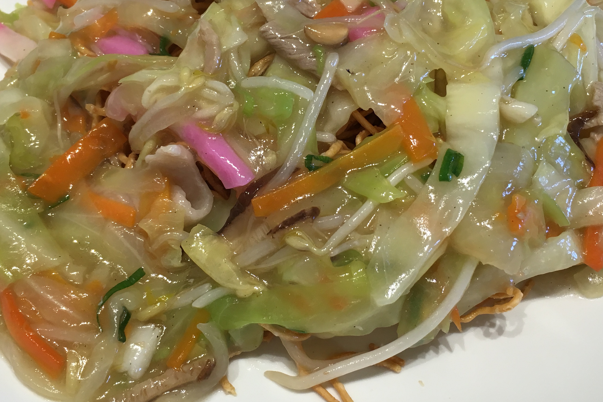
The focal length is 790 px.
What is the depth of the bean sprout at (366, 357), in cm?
17.8
